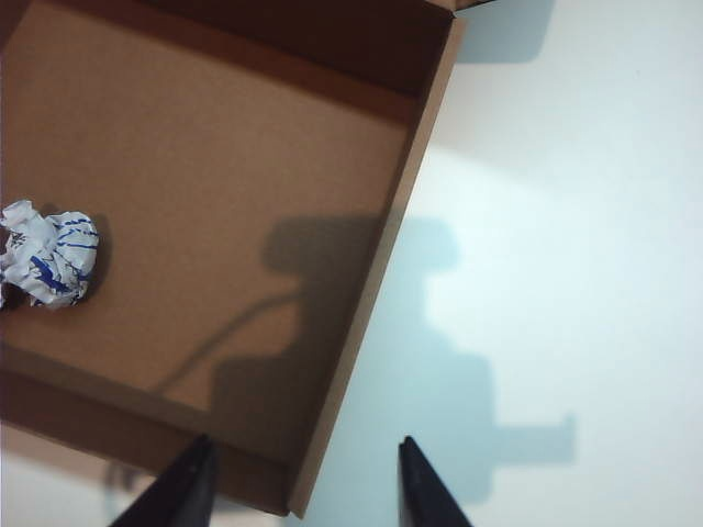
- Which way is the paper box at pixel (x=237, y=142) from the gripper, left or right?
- Left.
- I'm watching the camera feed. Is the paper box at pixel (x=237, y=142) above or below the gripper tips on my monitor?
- Above.
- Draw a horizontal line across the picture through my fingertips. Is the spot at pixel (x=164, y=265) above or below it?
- Above.
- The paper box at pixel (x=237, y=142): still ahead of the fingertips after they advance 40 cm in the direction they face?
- No.
